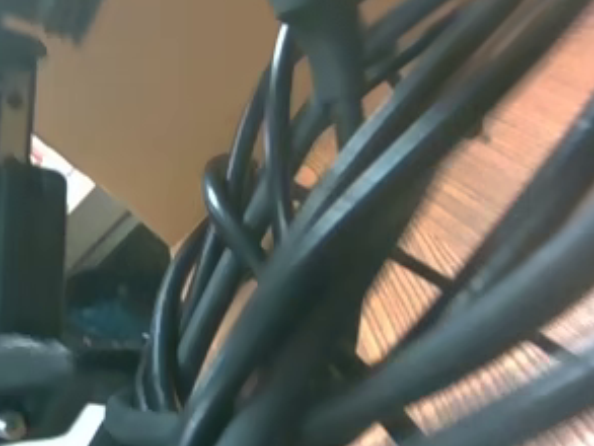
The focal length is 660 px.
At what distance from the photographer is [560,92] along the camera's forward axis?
640 millimetres

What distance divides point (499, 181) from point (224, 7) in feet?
1.468

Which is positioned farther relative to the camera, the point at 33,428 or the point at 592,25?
the point at 592,25

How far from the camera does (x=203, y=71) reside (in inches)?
35.61

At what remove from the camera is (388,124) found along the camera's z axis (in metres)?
0.094

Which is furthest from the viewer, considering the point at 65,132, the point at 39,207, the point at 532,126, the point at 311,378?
the point at 65,132

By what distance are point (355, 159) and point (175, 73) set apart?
33.27 inches

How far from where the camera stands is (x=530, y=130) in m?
0.634

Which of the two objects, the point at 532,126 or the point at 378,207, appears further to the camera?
the point at 532,126

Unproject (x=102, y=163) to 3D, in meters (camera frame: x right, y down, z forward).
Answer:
(-0.283, -0.087, 0.927)

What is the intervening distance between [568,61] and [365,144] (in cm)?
62.2

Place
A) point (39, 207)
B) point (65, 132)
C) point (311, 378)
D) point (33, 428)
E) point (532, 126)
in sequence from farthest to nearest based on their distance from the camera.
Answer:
point (65, 132) → point (532, 126) → point (39, 207) → point (33, 428) → point (311, 378)

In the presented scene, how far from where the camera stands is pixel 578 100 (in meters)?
0.619

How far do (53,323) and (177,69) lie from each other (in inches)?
30.46

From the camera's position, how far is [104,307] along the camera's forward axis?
2253mm

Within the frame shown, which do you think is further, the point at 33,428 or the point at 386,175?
the point at 33,428

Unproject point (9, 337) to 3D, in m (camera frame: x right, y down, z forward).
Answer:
(-0.072, 0.029, 0.156)

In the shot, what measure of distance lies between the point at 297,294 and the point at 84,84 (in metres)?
0.863

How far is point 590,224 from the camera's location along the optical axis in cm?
7.4

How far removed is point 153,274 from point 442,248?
72.60 inches

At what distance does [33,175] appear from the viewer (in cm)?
16.9

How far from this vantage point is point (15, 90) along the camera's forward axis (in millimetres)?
176

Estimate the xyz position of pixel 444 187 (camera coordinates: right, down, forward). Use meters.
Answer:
(0.134, -0.034, 0.664)
